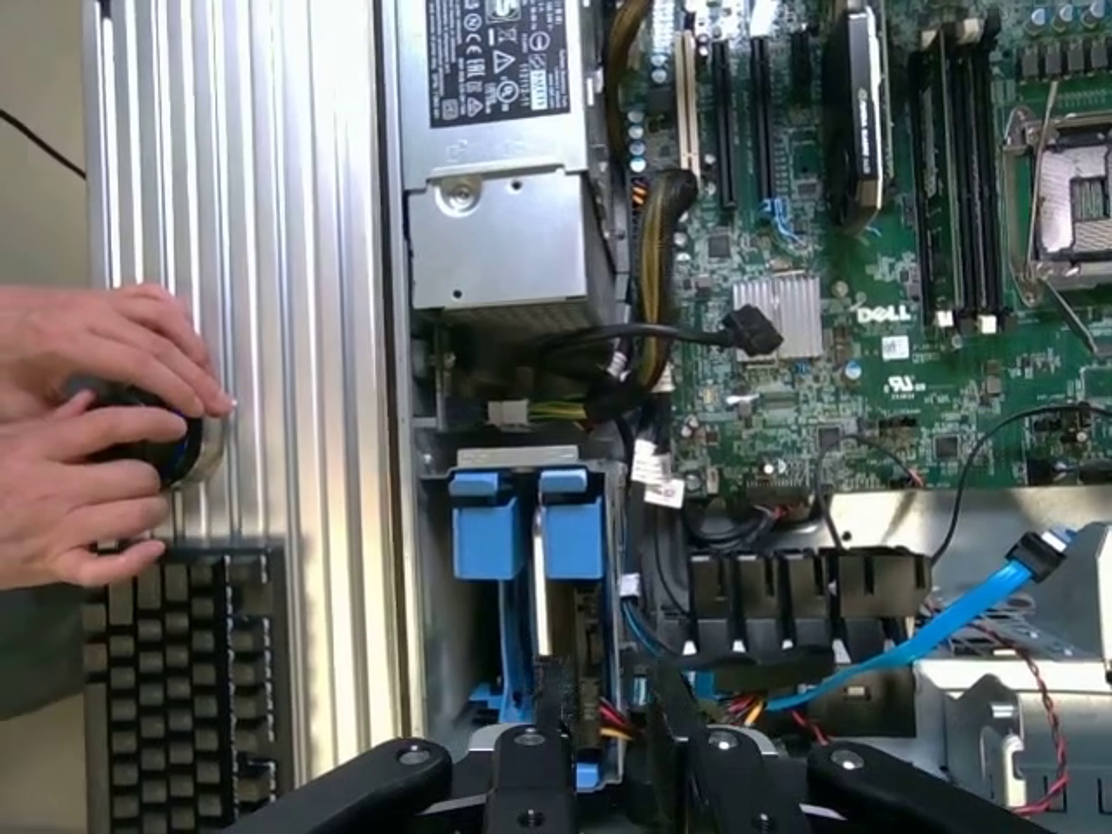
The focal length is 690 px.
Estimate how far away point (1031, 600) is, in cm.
32.5
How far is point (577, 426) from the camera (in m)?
0.333
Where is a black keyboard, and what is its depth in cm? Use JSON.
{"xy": [186, 678], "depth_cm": 40.1}
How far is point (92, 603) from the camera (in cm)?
41.6
